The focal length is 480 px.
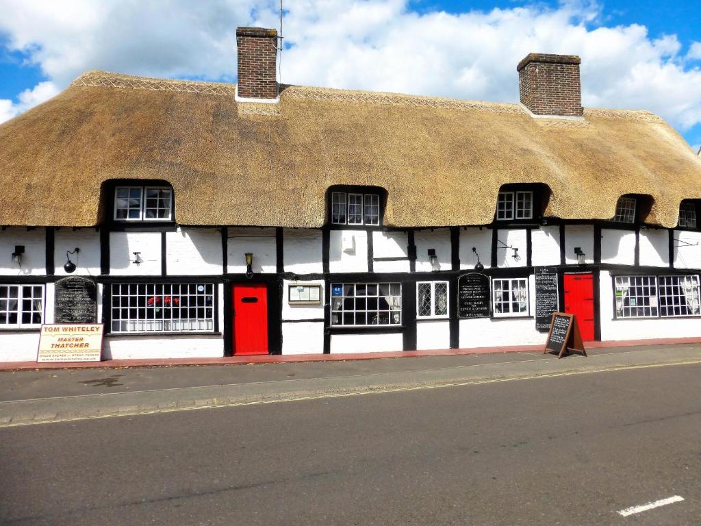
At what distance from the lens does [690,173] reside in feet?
47.5

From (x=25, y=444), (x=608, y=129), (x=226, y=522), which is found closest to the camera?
(x=226, y=522)

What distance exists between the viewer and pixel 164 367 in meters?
11.1

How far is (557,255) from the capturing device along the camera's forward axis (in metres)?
13.8

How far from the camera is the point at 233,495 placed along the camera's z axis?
14.9 feet

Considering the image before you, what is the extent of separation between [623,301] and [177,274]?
42.1 feet

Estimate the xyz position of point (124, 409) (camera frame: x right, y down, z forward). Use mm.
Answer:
(-3564, 2320, 7559)

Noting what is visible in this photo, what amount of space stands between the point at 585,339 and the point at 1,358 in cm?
1552

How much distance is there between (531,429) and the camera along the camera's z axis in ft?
21.0

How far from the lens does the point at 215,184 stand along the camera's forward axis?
11.5 m

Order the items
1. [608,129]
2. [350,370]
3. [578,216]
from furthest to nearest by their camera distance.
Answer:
[608,129]
[578,216]
[350,370]

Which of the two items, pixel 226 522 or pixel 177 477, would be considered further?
pixel 177 477

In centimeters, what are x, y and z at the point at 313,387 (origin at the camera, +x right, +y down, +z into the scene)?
(-69, 233, 895)

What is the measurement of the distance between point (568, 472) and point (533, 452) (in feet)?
1.89

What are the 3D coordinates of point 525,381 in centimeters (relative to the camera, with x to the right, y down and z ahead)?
(346, 234, 946)

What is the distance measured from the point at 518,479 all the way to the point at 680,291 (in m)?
13.4

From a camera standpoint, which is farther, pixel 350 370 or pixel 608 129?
pixel 608 129

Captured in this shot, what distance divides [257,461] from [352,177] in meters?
8.24

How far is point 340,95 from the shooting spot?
15398 millimetres

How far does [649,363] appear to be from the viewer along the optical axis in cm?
1102

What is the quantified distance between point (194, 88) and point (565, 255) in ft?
39.7

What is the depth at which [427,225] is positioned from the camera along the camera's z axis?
1217 centimetres

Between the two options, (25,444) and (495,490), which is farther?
(25,444)
